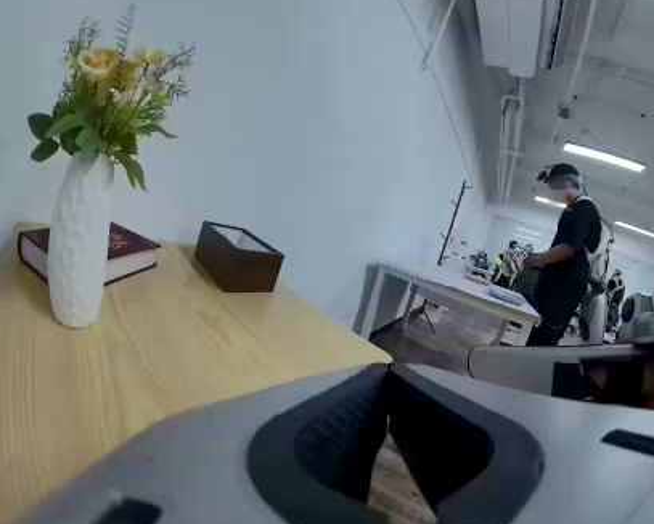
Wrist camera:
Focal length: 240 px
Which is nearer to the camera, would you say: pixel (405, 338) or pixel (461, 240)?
The nearer one is pixel (405, 338).

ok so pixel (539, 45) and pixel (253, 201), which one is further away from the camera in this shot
Pixel (539, 45) is the farther one.

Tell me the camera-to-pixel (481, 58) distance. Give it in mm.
It's 1801 mm away.

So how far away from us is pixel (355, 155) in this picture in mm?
The depth is 1070 mm.

